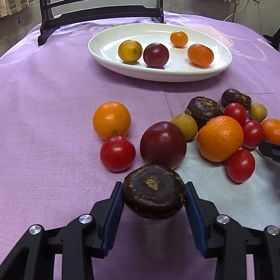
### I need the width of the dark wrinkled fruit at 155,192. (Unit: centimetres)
4.0 cm.

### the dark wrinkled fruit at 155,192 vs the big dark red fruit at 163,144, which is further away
The big dark red fruit.

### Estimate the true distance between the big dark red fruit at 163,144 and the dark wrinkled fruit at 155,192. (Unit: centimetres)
4.3 cm.

